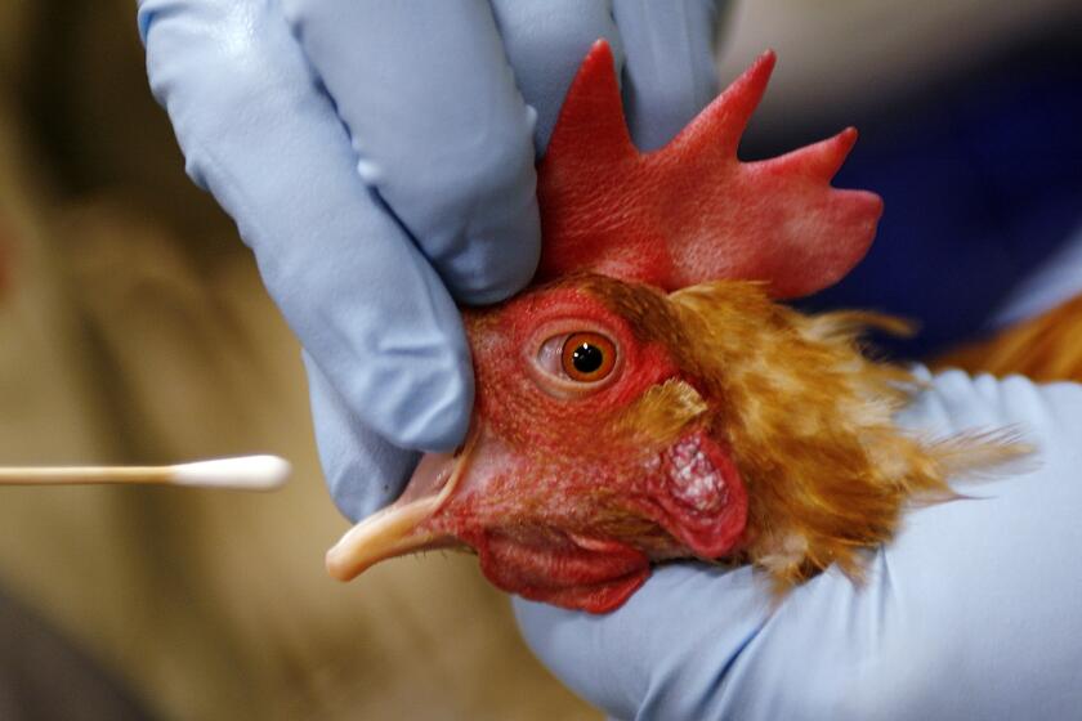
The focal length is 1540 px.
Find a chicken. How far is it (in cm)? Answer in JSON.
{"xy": [673, 372], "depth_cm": 23.0}
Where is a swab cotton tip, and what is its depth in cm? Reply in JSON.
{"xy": [235, 473], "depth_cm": 21.8}
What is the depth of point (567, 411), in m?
0.229
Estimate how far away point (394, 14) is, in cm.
22.3
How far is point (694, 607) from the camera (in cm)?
23.8
